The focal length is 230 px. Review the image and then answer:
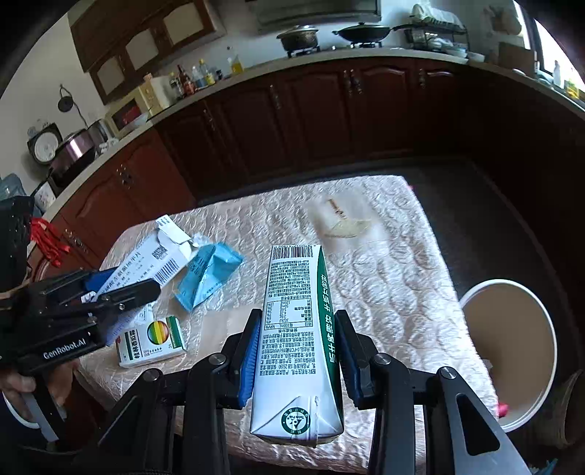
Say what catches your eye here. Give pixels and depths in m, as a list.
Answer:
- milk carton (298, 329): 0.099 m
- torn medicine box (165, 256): 0.165 m
- bench (384, 263): 0.280 m

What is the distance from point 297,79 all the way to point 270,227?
104.1 cm

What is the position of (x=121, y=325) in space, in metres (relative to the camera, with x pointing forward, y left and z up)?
(0.135, 0.136, -0.052)

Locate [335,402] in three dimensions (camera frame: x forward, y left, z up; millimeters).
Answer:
(71, -16, -54)

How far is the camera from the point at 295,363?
0.09 metres

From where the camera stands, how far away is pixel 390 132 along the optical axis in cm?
113.0

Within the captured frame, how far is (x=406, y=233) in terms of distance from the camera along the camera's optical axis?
0.30 m

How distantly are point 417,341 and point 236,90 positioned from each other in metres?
1.33

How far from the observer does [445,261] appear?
829 millimetres

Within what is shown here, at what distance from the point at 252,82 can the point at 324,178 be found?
76.3cm

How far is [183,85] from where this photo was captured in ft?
3.50

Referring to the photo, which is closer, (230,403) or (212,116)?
(230,403)

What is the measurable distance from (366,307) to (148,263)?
0.757 ft

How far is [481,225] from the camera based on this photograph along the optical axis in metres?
0.87

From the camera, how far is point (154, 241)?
0.566 feet

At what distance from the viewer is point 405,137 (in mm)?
1140

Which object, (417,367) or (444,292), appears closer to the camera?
(417,367)

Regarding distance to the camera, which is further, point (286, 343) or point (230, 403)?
point (286, 343)
